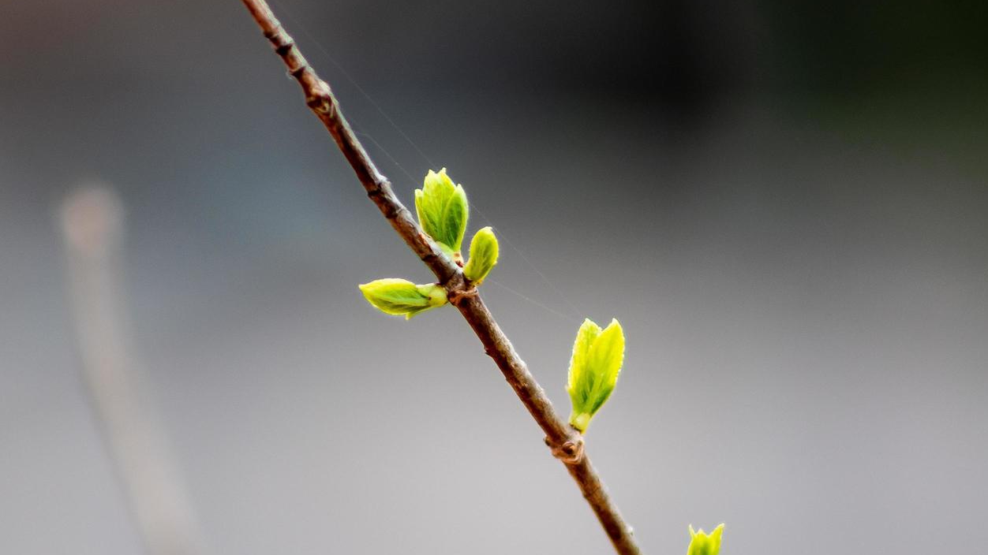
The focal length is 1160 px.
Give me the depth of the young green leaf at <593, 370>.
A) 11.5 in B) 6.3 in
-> B)
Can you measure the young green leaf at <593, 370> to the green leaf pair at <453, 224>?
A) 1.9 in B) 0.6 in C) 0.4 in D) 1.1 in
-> D)
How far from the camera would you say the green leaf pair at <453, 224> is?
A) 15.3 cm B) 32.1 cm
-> A)
